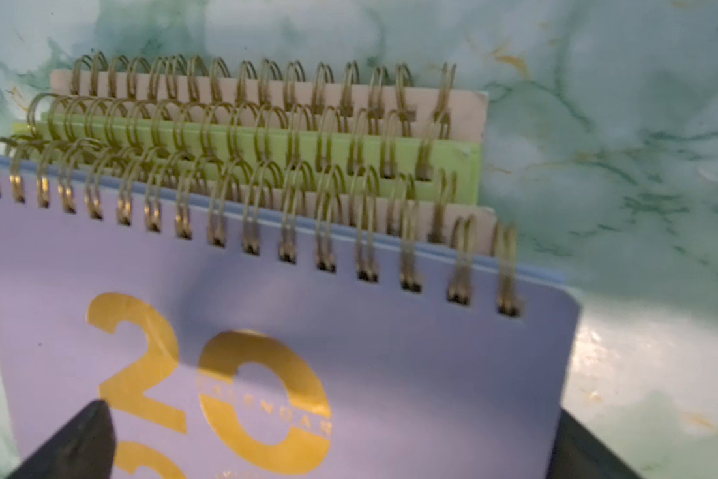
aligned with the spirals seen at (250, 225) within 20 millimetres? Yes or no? No
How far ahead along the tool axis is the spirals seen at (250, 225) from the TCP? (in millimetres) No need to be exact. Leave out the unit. 15
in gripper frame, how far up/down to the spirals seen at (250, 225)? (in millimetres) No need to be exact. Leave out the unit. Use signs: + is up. 39
